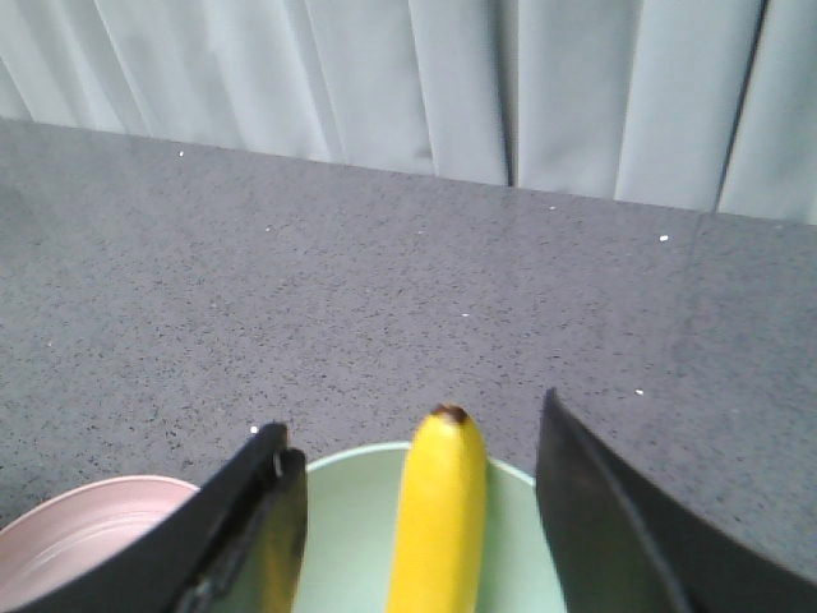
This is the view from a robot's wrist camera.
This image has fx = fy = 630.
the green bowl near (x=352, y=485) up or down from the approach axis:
down
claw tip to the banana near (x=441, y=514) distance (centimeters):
9
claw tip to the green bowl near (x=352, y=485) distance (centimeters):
21
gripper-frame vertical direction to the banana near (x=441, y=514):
down
